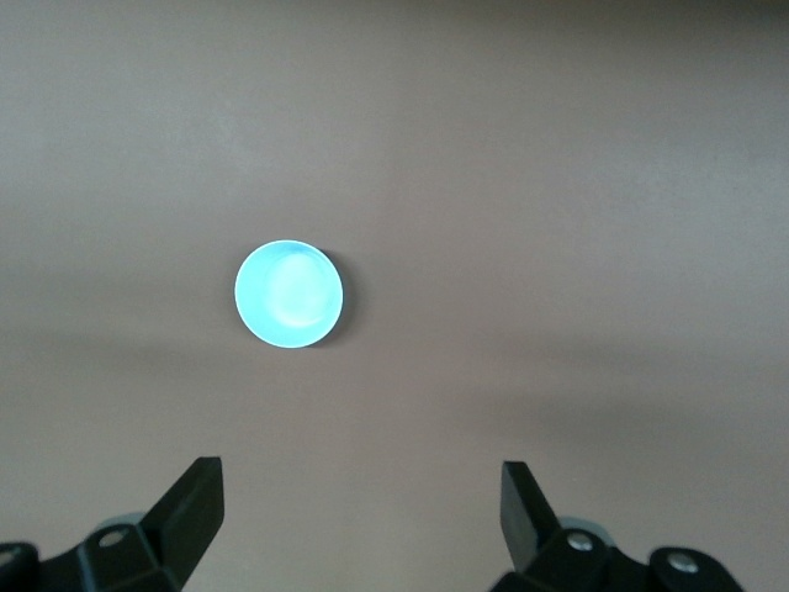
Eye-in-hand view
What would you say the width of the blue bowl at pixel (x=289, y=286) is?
0.120 metres
